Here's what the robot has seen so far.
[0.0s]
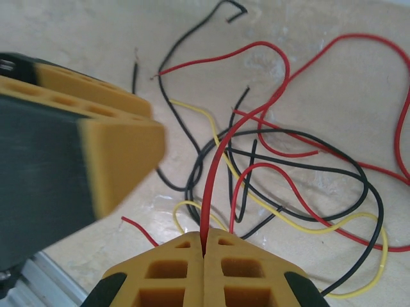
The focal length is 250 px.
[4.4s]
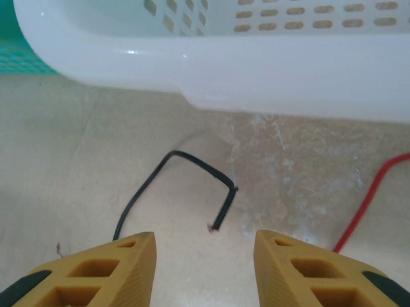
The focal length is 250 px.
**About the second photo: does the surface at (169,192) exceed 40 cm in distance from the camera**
No

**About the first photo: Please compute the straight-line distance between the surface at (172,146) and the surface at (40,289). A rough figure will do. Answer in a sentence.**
The distance of the surface at (172,146) from the surface at (40,289) is about 25 cm.

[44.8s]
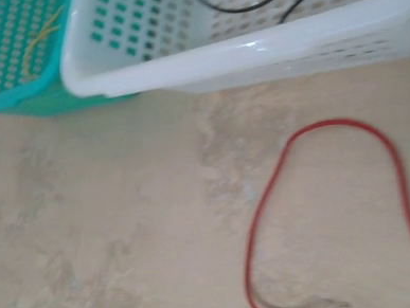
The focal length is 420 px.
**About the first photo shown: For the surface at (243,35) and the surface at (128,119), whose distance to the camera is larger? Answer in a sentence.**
Of the surface at (243,35) and the surface at (128,119), the one farther from the camera is the surface at (243,35).

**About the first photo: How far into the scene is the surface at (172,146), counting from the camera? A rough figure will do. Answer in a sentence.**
The range from the camera to the surface at (172,146) is 27 cm.

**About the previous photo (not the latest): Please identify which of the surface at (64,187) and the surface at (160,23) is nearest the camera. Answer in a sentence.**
Of the surface at (64,187) and the surface at (160,23), the camera is closer to the surface at (160,23).

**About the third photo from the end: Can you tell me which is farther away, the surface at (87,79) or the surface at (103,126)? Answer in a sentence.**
Looking at the surface at (87,79) and the surface at (103,126), the one further back is the surface at (87,79).

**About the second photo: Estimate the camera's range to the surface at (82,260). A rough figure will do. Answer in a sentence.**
The image puts the surface at (82,260) at a depth of 7 cm.

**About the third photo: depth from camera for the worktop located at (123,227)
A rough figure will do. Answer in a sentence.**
The worktop located at (123,227) appears at a camera distance of 38 cm.

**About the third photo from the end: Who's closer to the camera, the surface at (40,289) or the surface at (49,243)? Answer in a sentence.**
Comparing how far the surface at (40,289) and the surface at (49,243) are from the camera, the nearer is the surface at (49,243).

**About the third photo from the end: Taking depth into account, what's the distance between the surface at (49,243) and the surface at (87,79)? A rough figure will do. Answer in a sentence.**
The distance of the surface at (49,243) from the surface at (87,79) is about 9 cm.

